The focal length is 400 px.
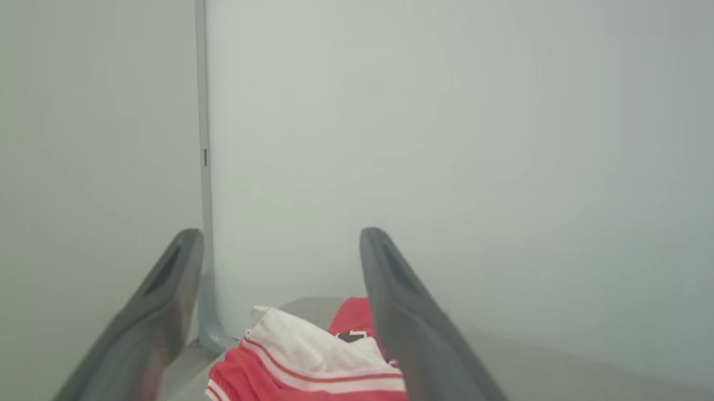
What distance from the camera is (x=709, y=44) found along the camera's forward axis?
21.18 inches

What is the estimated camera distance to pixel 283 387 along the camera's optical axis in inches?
12.63

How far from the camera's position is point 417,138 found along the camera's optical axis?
0.69 meters

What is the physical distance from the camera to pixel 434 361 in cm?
6.8

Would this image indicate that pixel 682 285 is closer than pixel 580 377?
No

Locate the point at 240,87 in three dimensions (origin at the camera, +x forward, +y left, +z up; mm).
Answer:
(781, 239, 231)

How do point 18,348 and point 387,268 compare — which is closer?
point 387,268

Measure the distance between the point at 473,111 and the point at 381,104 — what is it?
14.7 cm

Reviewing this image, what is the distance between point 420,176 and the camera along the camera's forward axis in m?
0.70

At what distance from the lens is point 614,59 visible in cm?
57.4

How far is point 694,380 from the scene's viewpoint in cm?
61.7

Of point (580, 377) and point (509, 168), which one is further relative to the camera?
point (509, 168)

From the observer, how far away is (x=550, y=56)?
59.9 cm

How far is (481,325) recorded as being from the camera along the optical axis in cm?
71.2

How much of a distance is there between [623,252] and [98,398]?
70.3 centimetres

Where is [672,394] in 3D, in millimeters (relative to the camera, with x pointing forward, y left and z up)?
(426, -319, -197)

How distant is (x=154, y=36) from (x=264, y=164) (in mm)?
314

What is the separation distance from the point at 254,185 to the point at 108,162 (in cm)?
29.1

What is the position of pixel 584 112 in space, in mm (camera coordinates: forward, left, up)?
(599, -314, 122)

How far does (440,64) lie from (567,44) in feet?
0.56

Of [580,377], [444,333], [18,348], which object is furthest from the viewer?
[18,348]

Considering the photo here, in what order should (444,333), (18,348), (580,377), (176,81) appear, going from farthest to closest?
(176,81), (18,348), (580,377), (444,333)

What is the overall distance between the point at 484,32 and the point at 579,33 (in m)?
0.12
